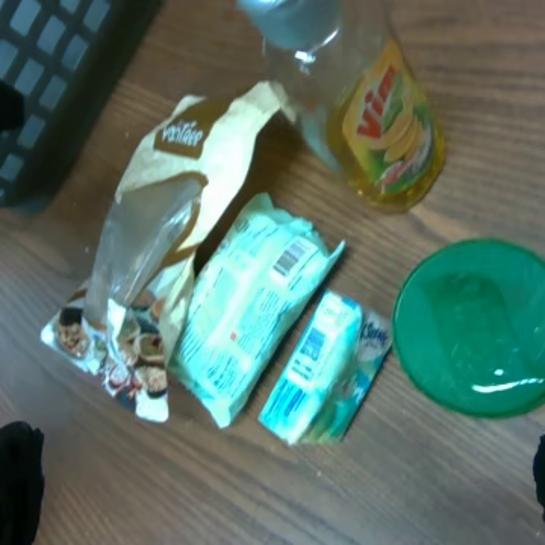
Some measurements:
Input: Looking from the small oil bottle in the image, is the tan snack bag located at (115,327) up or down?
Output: down
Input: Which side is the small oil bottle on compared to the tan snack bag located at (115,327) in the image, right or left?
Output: right
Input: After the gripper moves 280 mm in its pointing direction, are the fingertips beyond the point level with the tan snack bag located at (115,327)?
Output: yes
